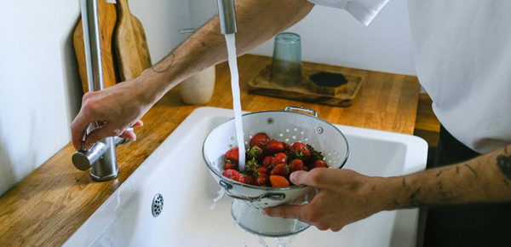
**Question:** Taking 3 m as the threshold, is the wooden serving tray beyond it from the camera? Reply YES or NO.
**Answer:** NO.

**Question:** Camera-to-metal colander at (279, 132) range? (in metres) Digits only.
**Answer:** 1.21

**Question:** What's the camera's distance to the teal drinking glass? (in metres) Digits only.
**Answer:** 1.61

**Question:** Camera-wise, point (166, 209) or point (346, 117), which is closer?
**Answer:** point (166, 209)

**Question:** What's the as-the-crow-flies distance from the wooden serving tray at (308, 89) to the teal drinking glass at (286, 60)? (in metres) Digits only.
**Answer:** 0.08

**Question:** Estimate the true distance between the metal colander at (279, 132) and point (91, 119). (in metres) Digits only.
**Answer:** 0.32

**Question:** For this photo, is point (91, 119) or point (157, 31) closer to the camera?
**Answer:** point (91, 119)

